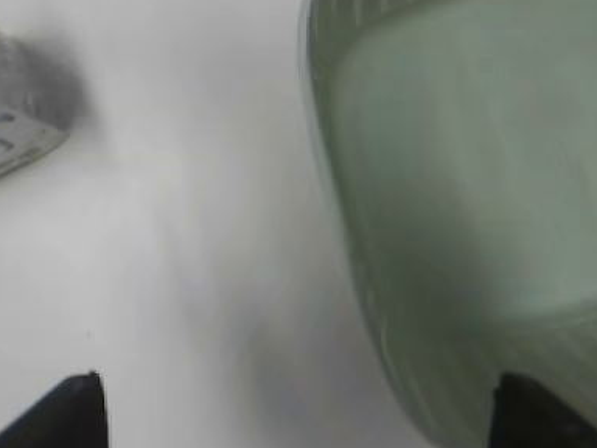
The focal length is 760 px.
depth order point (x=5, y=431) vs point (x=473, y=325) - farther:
point (x=473, y=325)
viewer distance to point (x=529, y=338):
0.276 m
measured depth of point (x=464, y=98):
0.280 m
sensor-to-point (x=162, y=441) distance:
0.278 m
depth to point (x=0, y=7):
0.271 m
